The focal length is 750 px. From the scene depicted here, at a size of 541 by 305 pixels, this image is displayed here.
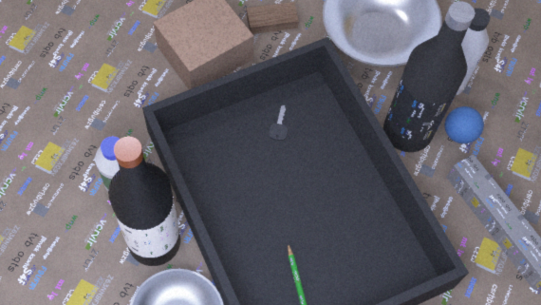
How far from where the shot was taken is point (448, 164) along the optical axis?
114.3 cm

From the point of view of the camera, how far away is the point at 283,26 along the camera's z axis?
4.019 ft

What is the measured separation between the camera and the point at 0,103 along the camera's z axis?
1155mm

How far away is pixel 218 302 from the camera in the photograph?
3.324 feet

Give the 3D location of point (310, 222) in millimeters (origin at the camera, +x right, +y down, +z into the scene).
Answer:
(58, 101, 1090)

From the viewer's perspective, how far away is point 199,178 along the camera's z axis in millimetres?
1112

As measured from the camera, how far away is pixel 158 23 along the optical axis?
115.0 cm

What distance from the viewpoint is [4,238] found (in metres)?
1.061

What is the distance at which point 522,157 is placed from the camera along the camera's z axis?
1.154 m

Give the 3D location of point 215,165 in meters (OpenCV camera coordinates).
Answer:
(-0.082, 0.020, 1.122)

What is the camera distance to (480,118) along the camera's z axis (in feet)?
3.688

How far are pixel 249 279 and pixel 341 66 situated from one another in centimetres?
34.1

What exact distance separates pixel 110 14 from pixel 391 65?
18.34 inches

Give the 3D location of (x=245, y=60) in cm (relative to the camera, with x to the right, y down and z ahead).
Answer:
(-4.0, -14.6, 119.4)
